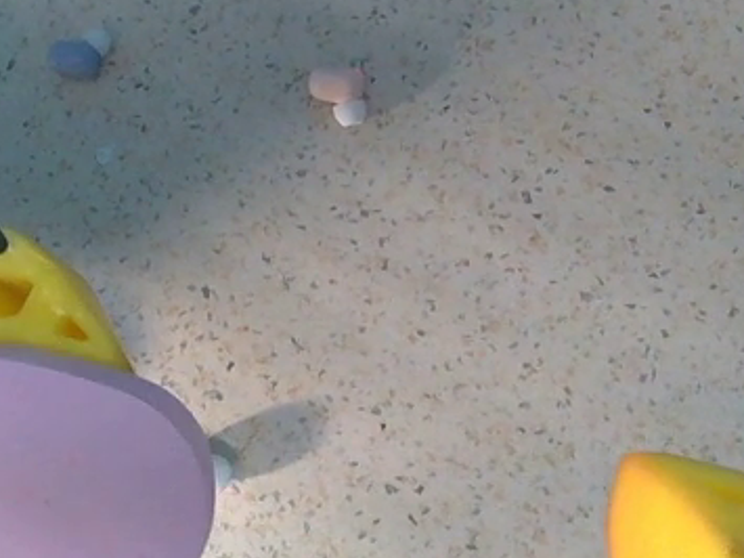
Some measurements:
If the purple earbud at pixel <76, 59> swapped spots with whatever lies at the centre of the frame, would the purple earbud at pixel <76, 59> head right or left?
right
Imagine wiping the image blank with a sideways stroke beginning at the right border. Does the purple earbud at pixel <76, 59> vanish ahead of the centre point?
no
